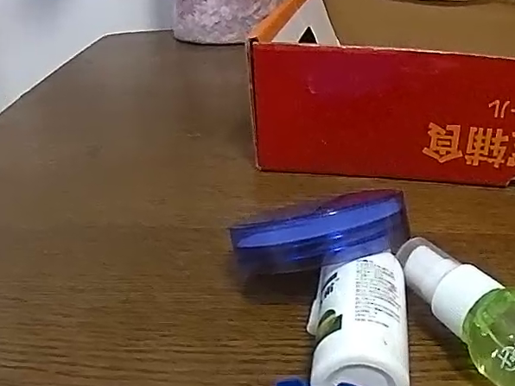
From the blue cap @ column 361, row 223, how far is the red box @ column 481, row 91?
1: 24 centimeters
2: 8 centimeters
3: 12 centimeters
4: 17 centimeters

3

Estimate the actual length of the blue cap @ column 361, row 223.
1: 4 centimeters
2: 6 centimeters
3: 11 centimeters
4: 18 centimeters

2

